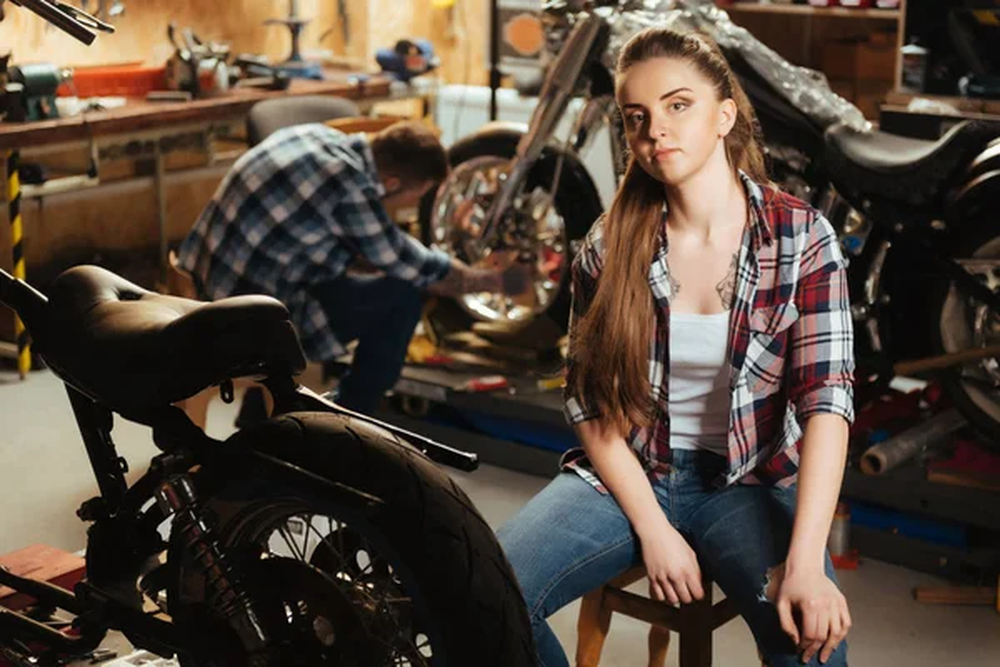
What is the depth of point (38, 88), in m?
4.805
